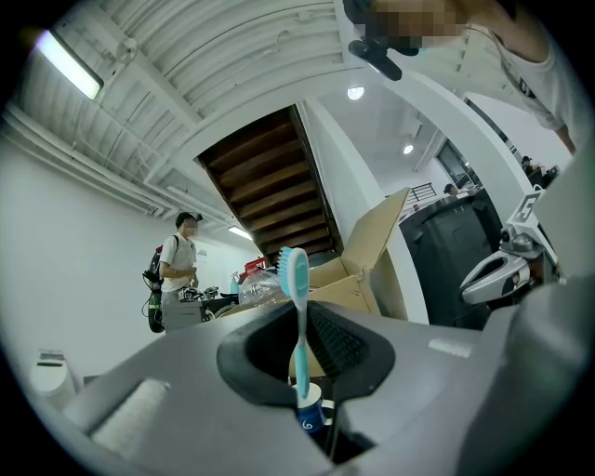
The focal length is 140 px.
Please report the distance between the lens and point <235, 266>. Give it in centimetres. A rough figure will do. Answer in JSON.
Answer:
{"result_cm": 321}
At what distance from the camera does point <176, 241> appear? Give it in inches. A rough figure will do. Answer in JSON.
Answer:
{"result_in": 38}
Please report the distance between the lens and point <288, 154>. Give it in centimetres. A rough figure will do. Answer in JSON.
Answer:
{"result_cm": 148}
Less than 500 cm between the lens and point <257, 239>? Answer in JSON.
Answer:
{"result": true}
